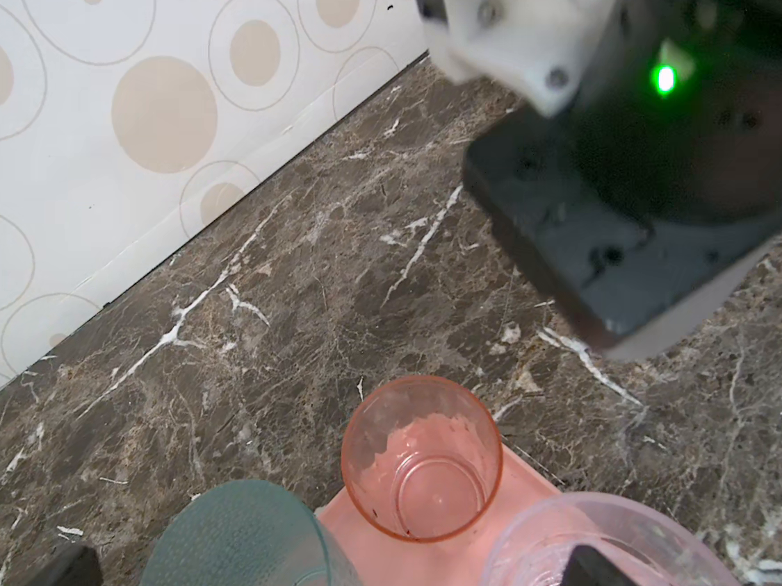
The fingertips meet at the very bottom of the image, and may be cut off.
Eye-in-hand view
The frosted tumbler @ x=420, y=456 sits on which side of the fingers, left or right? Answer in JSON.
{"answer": "right"}
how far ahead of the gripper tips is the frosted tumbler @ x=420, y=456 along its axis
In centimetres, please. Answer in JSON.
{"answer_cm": 15.7}
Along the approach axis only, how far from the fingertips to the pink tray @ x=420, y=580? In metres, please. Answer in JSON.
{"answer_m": 0.103}
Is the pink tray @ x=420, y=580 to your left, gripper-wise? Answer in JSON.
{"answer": false}
